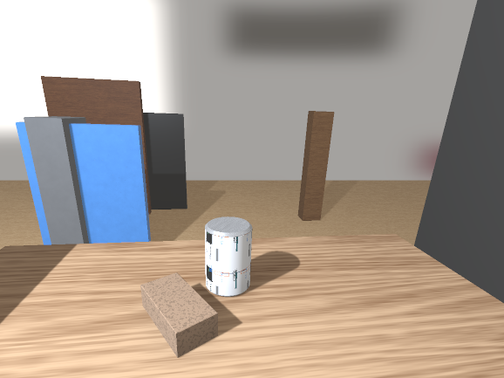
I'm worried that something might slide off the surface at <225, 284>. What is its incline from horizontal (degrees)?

90

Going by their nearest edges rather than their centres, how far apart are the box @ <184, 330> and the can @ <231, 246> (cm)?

3.9

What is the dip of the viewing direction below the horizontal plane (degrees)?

15

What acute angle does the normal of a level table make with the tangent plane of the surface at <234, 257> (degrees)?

0

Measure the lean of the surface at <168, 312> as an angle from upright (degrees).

89

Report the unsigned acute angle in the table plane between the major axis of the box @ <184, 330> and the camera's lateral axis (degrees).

50

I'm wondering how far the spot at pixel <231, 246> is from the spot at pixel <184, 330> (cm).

12.9

